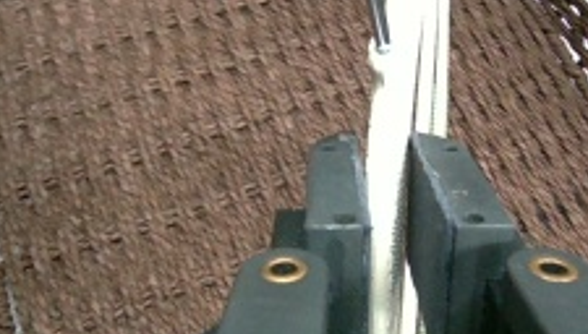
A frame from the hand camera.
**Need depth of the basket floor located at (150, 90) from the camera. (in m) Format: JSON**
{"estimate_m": 0.229}

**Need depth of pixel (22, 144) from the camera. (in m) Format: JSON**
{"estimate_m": 0.217}

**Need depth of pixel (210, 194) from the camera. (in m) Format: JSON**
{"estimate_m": 0.215}

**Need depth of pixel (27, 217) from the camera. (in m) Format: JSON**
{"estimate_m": 0.207}

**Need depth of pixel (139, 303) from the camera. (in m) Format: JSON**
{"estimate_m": 0.198}

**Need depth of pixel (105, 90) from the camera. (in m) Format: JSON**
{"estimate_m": 0.228}

